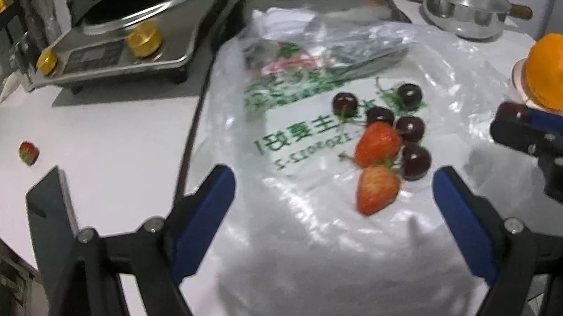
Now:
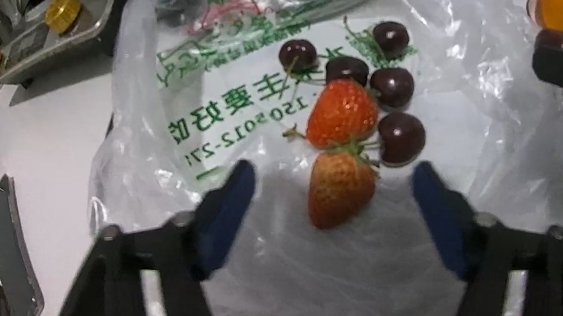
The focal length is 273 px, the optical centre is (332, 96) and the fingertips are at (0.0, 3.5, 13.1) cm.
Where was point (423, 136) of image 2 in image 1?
[430, 160]
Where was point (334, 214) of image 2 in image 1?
[374, 205]
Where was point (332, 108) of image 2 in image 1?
[375, 139]
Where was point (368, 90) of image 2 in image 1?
[395, 129]
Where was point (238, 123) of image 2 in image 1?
[302, 147]
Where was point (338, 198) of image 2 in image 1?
[379, 192]
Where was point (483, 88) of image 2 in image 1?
[472, 132]
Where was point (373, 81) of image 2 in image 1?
[398, 124]
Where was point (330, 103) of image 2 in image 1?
[373, 136]
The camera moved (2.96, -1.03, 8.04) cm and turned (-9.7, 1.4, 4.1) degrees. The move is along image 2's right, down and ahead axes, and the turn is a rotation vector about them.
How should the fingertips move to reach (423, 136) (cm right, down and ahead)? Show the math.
In image 1: (430, 160)
Lens distortion: too large to triangulate
Estimated depth ≈ 13.7 cm
Right of the camera ≈ 4.8 cm
Down from the camera ≈ 2.1 cm
From the fingertips = (right, down, depth) − fingertips = (4.8, 2.1, 13.7) − (0.0, 3.5, 13.1) = (4.8, -1.4, 0.6) cm
If I closed now, would that point be between the fingertips? maybe
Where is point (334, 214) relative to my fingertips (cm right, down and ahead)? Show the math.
In image 1: (374, 205)
Lens distortion: small
Corrected for the turn = (374, 205) rotated by (9.7, -1.4, -4.1) degrees = (371, 151)
Shift in y = 151 − 214 = -63 px
Pixels from centre = 151 − 96 = 55 px
Depth = (focal length × move down − pixels from centre × move ahead) ÷ shift = (273 × (-1.03) − 55 × 8.04) ÷ (-63) = (-281.19 − 442.2) ÷ (-63) = -723.39 ÷ (-63) = 11.5 cm
Right of the camera ≈ 0.1 cm
Down from the camera ≈ 5.3 cm
From the fingertips = (right, down, depth) − fingertips = (0.1, 5.3, 11.5) − (0.0, 3.5, 13.1) = (0.1, 1.8, -1.6) cm
If I closed now, would that point be between the fingertips? maybe
